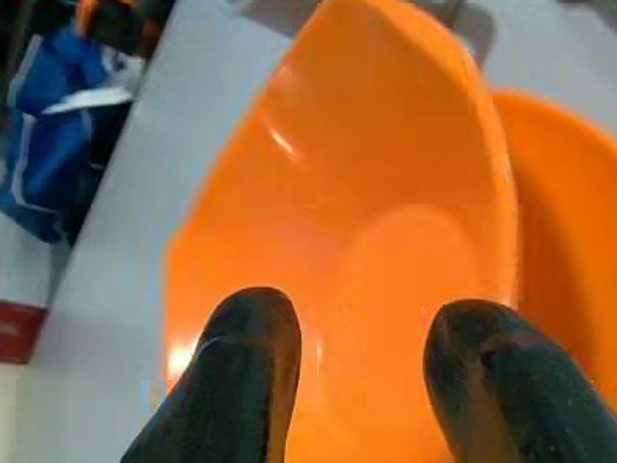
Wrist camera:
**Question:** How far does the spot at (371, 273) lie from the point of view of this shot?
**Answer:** 237 millimetres

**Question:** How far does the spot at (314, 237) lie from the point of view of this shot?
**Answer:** 260 millimetres

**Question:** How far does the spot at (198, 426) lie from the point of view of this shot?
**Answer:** 63 millimetres

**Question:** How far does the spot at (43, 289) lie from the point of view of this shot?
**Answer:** 997 millimetres

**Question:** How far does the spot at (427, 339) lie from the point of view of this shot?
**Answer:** 99 millimetres

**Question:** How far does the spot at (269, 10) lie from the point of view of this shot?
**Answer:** 240 millimetres

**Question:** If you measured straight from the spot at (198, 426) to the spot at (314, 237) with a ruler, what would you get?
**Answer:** 198 millimetres

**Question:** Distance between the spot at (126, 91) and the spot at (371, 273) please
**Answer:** 638 millimetres

